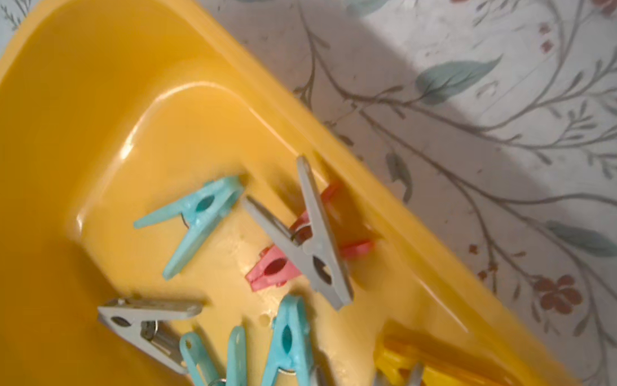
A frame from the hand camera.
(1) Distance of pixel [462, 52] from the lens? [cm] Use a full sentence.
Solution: The range from the camera to pixel [462, 52] is 15.6 cm.
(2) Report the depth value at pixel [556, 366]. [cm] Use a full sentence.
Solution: Pixel [556, 366] sits 9.4 cm from the camera.
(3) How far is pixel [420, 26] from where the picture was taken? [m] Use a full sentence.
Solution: The z-distance from the camera to pixel [420, 26] is 0.159 m.
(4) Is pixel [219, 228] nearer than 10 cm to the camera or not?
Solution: nope
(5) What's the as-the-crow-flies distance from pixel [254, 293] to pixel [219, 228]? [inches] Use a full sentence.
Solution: The distance from pixel [254, 293] to pixel [219, 228] is 1.3 in.
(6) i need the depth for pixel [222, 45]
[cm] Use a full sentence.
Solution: The camera is separated from pixel [222, 45] by 10.7 cm.
